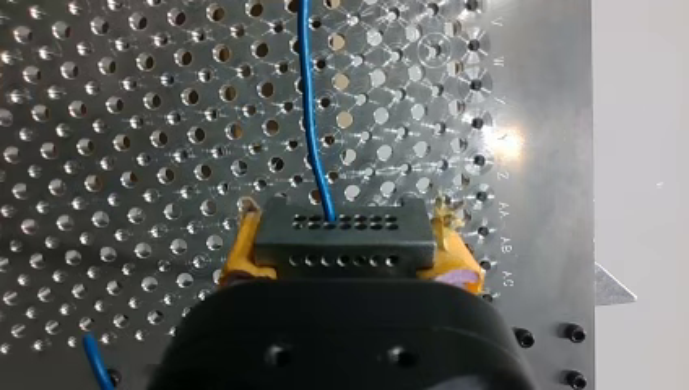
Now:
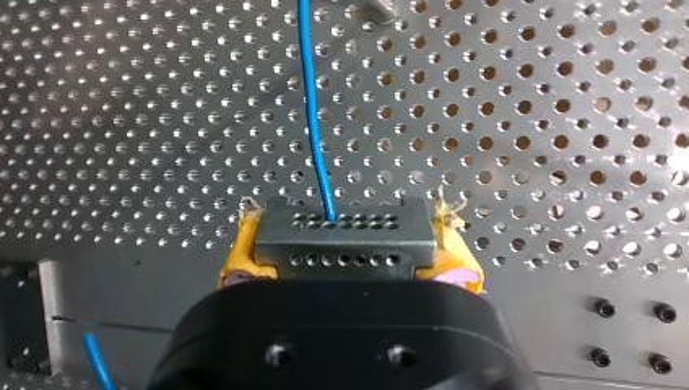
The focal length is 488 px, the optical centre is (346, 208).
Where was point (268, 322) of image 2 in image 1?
on the gripper
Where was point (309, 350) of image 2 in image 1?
on the gripper
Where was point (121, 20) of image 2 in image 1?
out of view
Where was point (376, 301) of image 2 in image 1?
on the gripper
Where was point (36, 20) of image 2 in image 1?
out of view
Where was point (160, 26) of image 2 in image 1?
out of view
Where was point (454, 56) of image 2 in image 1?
out of view
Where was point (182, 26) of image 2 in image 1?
out of view
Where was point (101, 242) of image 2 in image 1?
out of view
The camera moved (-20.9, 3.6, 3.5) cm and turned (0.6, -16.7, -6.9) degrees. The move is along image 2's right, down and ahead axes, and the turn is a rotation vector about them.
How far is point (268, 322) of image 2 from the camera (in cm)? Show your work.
Match in image 1: it moves with the camera, so can't triangulate
Depth by eye ~ 8.0 cm
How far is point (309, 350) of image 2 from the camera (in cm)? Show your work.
Match in image 1: it moves with the camera, so can't triangulate
Depth by eye ~ 7.5 cm
